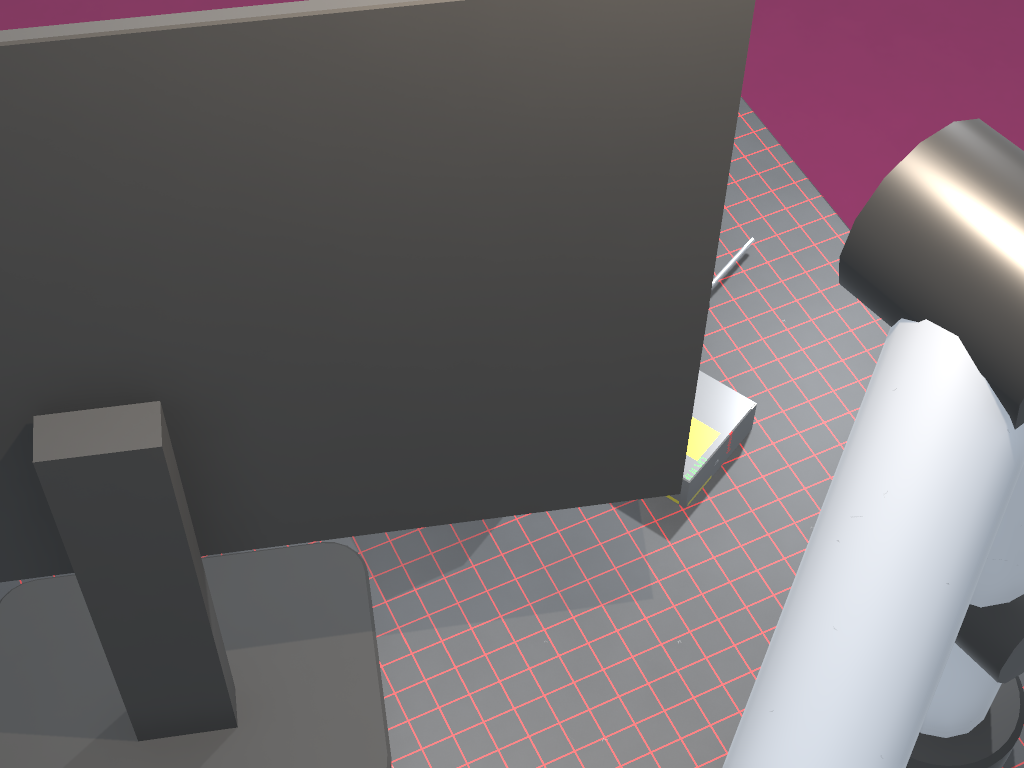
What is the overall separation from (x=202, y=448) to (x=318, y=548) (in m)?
0.247

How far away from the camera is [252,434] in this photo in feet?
2.569

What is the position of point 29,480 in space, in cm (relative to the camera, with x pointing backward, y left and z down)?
(-78.4, 22.2, 4.4)

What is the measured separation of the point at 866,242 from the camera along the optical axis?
1.881ft

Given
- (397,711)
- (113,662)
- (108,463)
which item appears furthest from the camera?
(397,711)

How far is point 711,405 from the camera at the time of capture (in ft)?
3.492

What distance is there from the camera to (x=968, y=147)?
56.7 cm

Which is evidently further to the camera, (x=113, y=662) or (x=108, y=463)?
(x=113, y=662)

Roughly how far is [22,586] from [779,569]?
0.450 meters

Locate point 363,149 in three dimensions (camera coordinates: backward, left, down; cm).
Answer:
(-65.2, 5.7, -9.0)

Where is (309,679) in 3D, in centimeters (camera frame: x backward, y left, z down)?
(-96.8, 11.5, 16.8)

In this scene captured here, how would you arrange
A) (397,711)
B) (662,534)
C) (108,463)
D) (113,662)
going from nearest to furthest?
1. (108,463)
2. (113,662)
3. (397,711)
4. (662,534)

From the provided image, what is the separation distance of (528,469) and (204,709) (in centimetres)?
23.8

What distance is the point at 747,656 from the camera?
99.0 cm

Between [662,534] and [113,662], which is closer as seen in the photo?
[113,662]

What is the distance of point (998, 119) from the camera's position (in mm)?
2346

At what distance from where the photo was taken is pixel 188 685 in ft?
2.964

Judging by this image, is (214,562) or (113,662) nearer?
(113,662)

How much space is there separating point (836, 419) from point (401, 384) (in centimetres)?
41.5

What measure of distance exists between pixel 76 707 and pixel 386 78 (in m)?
0.485

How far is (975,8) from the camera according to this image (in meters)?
2.488

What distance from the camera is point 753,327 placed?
114.1 cm

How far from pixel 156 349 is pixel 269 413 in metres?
0.069
